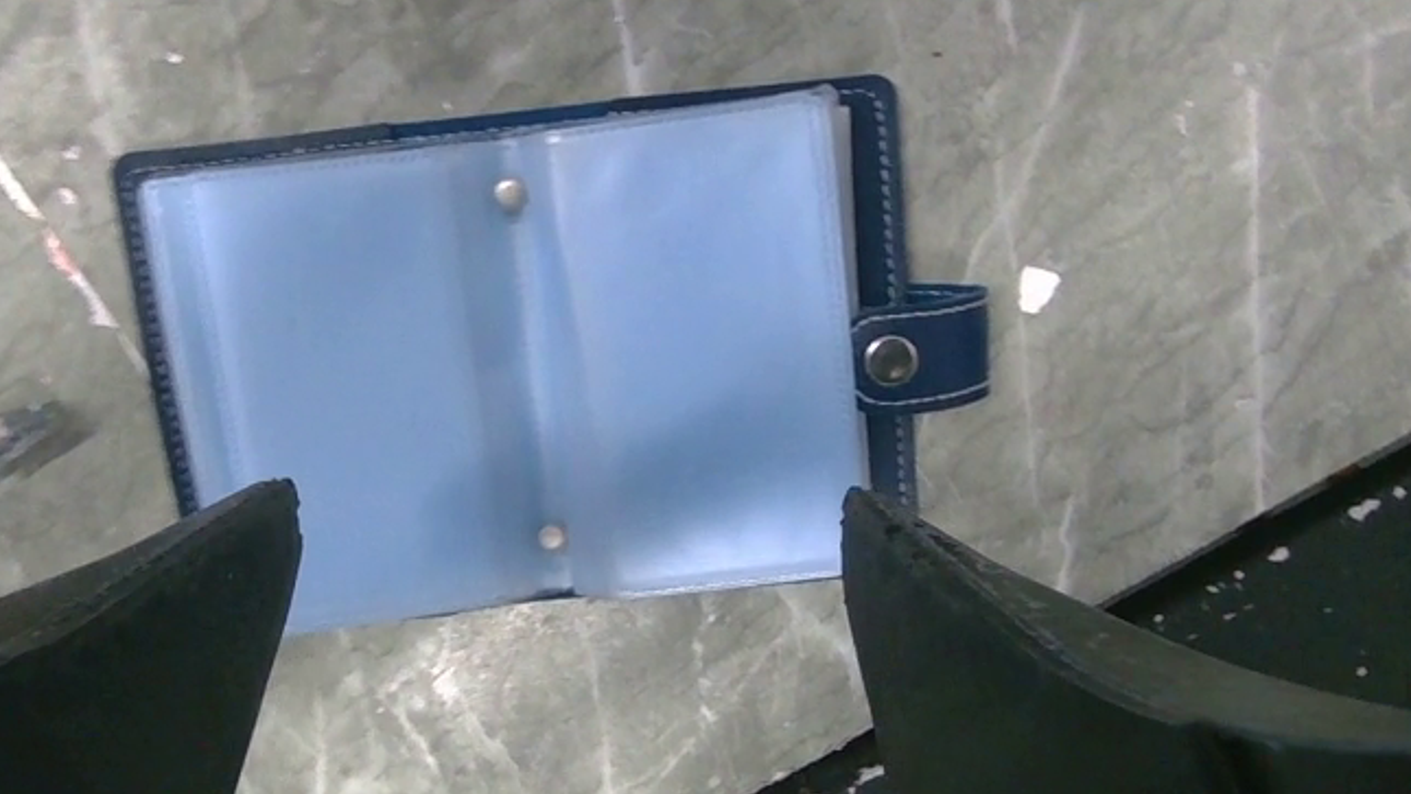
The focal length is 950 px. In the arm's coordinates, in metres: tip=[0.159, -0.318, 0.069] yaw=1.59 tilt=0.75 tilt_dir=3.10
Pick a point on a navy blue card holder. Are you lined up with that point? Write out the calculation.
Navy blue card holder: at (523, 353)
Going straight down, the gripper lands at: (565, 448)
Gap right in the image: about -0.009 m
Gap up in the image: about 0.019 m
Image right, in the arm's axes = (cos(yaw), sin(yaw)) = (cos(1.59), sin(1.59)) = (-0.019, 1.000)
Image up, in the arm's axes = (-sin(yaw), cos(yaw)) = (-1.000, -0.019)
Move = gap right * image right + gap up * image up = -0.009 * (-0.019, 1.000) + 0.019 * (-1.000, -0.019) = (-0.019, -0.009) m
Target = tip + move = (0.159, -0.318) + (-0.019, -0.009) = (0.140, -0.327) m
Distance to move = sqrt((-0.019)^2 + (-0.009)^2) = 0.021 m
Lined up (within 0.02 m)? 0.021 >= 0.02, so no
